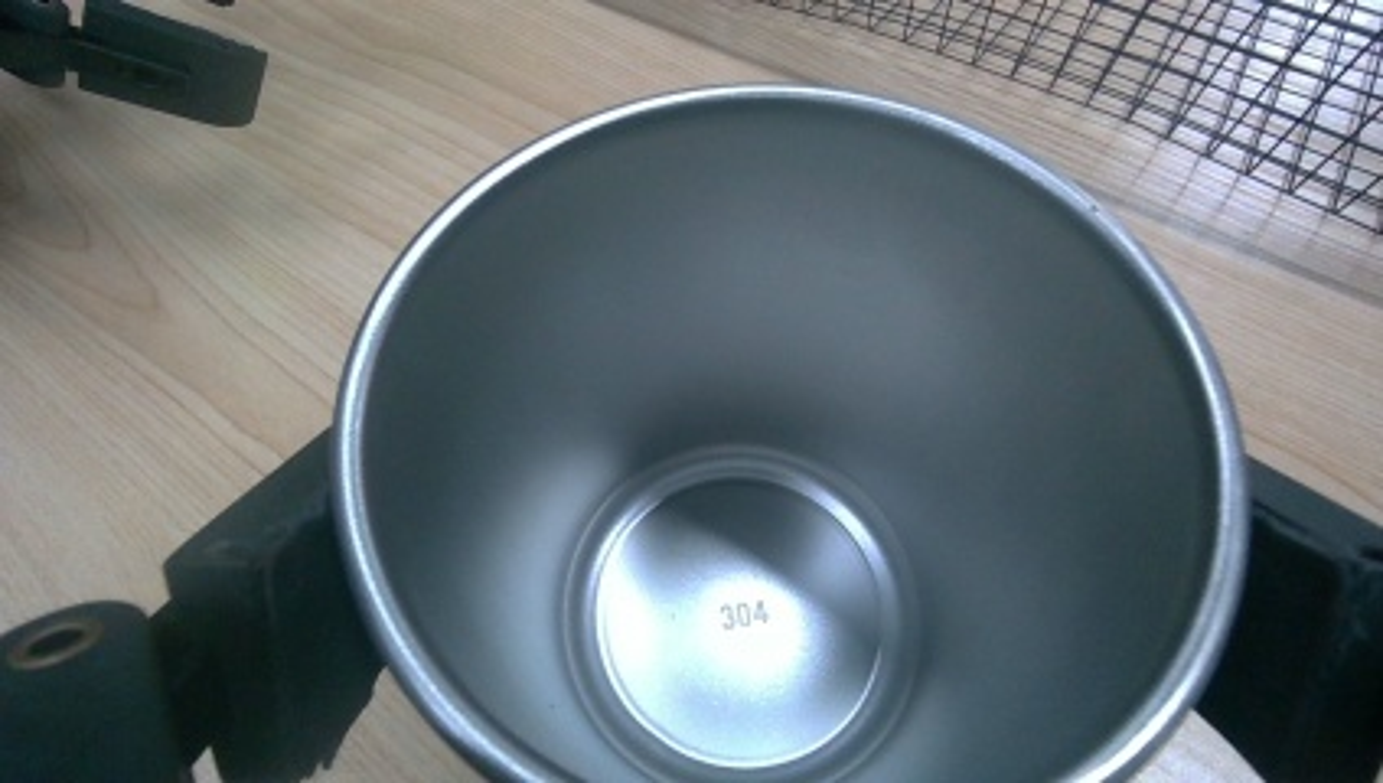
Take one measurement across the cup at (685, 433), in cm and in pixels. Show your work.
Actual size ≈ 8.3 cm
Opposite edges: (337, 433), (1237, 433)
Size in pixels = 1237 − 337 = 900 px
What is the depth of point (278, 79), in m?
0.264
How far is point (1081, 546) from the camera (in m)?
0.078
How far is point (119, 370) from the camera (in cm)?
20.0
